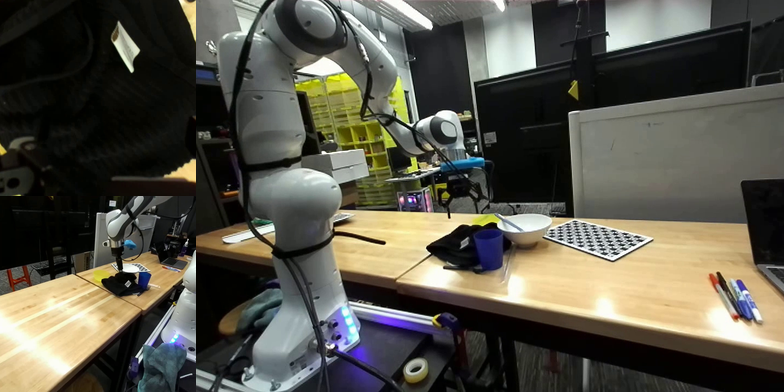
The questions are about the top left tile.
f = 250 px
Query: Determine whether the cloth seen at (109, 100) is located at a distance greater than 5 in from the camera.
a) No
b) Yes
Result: b
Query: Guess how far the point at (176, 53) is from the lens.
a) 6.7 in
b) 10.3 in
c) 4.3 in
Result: b
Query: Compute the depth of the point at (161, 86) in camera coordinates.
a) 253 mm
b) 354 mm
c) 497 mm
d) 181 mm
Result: a
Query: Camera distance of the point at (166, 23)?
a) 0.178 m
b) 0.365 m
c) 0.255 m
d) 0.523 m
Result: c
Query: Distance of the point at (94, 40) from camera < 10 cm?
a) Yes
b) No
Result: b
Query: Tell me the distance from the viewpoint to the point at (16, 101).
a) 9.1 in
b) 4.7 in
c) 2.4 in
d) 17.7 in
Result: a
